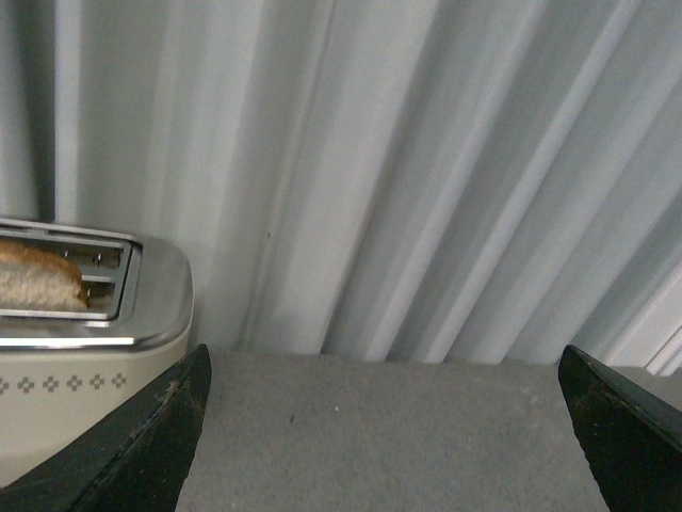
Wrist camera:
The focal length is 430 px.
(1) What is the lateral distance, with direction, from the gripper tips to the bread (centimeters)? Digits only. Count right as positive.
Solution: -20.9
(2) What is the vertical displacement of the toaster from the gripper axis in the tool frame (centimeters)? Digits only. Use signs: + is up.
Solution: -13.1
(3) quick check: the toaster left or right of the tool tip
Solution: left
(4) Along the gripper's pointing direction, how far is the fingertip plane from the toaster (centimeters)? Digits only.
Solution: 13.2
(5) From the tips of the fingers, how far forward along the approach axis is the bread (centimeters)? Digits only.
Solution: 15.7
